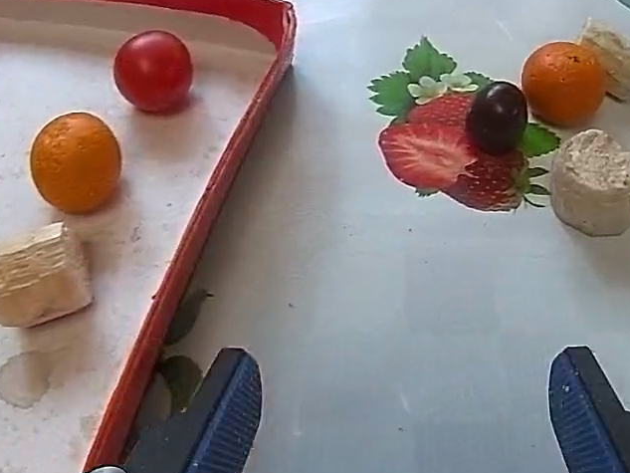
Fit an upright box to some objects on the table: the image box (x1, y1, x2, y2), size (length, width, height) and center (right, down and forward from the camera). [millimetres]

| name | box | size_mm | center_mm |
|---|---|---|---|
| dark purple grape | [466, 82, 528, 154] | [22, 17, 23] | [69, -44, 228] |

